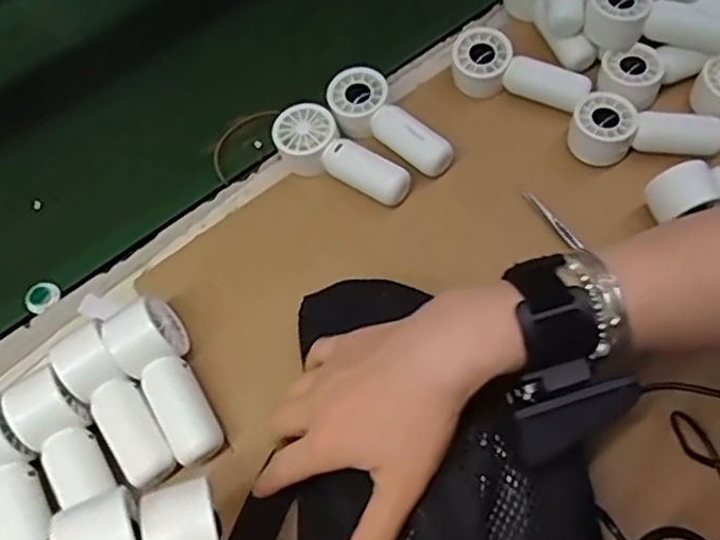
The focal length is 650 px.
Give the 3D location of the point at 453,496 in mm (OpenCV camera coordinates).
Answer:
(47, 110, 323)

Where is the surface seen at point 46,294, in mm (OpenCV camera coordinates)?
(-229, 16, 519)

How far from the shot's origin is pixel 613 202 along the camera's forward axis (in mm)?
486

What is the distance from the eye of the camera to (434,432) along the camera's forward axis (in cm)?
30.4

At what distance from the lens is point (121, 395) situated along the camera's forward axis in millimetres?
440

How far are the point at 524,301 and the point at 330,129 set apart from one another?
247mm

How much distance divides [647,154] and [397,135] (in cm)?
18.9

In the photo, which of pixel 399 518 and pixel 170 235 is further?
pixel 170 235

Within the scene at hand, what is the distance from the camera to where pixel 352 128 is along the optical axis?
50.4 centimetres

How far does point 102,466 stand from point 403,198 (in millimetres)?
257

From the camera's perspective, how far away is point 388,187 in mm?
471

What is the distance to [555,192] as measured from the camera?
511 millimetres

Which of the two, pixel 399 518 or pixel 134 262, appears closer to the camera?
pixel 399 518

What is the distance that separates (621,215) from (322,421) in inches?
11.43

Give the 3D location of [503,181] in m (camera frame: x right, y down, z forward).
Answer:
(0.120, -0.074, 0.528)

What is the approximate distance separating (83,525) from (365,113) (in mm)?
317

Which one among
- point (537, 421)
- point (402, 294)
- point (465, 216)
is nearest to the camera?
point (537, 421)

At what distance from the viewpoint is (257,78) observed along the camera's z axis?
0.913 meters

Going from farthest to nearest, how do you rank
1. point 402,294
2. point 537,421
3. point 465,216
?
point 465,216 → point 402,294 → point 537,421

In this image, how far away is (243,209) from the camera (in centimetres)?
51.3

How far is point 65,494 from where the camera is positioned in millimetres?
420

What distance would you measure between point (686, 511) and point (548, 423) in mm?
133

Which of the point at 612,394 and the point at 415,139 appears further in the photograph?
the point at 415,139
